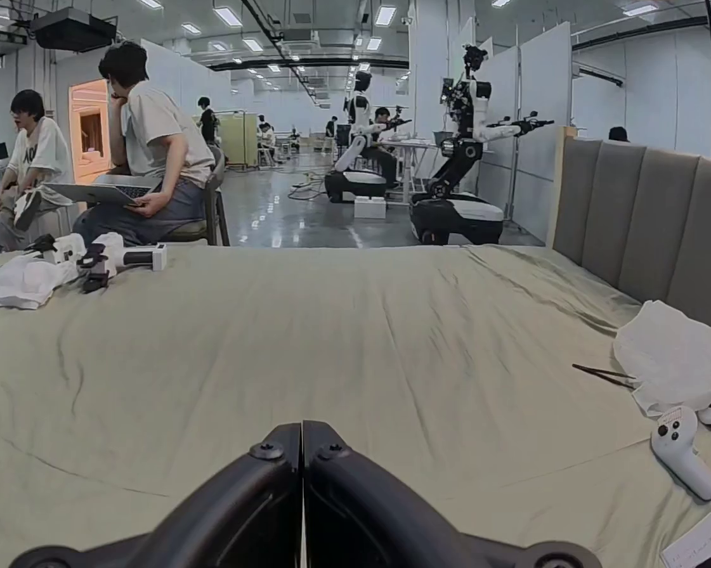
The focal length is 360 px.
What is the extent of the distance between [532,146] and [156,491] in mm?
3375

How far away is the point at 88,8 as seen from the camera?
4.108 m

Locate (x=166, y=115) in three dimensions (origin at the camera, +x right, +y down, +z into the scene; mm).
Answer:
(-744, -682, 1204)

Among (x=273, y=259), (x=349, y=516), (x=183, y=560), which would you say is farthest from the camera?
(x=273, y=259)

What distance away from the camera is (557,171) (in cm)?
97.7

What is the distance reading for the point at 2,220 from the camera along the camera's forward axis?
140.5 cm

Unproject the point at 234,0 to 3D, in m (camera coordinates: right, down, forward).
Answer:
(-2.222, -5.634, 5.380)

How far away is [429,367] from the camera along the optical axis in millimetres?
500

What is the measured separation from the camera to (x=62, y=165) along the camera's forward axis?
172.5cm

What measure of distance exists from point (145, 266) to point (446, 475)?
0.831m

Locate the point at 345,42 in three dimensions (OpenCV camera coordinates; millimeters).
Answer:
(-64, -5013, 6409)

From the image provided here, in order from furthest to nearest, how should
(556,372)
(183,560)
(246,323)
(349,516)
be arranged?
(246,323) > (556,372) > (349,516) > (183,560)

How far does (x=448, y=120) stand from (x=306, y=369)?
285.3 centimetres

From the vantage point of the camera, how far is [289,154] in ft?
21.822

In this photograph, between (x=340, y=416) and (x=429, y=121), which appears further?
(x=429, y=121)

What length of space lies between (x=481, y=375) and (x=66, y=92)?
842.2 cm

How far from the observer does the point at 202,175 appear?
1.332m

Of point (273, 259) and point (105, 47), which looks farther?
point (105, 47)

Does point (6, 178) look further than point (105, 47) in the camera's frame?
No

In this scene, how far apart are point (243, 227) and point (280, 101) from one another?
459.9cm

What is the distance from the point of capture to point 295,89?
668.9cm

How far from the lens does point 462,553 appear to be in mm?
51

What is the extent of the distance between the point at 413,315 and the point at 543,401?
10.96 inches
